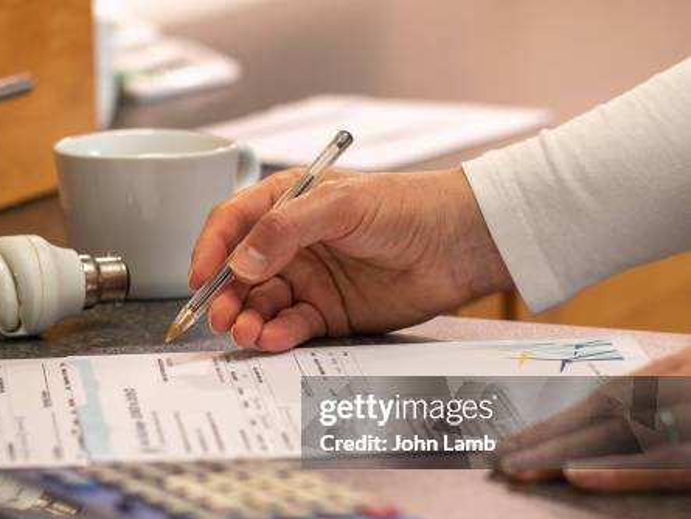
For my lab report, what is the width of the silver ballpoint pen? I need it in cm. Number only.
0.7

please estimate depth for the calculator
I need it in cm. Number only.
65.7

